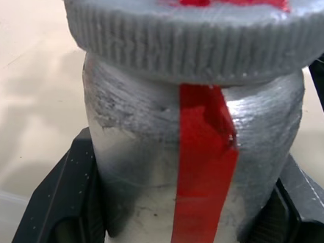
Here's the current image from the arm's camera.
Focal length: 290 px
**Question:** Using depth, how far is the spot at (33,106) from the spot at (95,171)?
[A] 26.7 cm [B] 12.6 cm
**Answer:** [A]

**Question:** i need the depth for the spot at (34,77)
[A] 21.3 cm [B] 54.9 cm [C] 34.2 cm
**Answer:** [C]

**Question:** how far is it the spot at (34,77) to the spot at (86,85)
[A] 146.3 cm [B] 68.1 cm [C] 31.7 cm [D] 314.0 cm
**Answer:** [C]

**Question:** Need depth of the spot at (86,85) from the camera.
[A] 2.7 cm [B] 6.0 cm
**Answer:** [B]

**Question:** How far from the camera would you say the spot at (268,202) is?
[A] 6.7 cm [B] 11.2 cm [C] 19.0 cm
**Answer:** [A]

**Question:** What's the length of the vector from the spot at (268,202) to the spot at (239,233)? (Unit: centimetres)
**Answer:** 1.0 cm

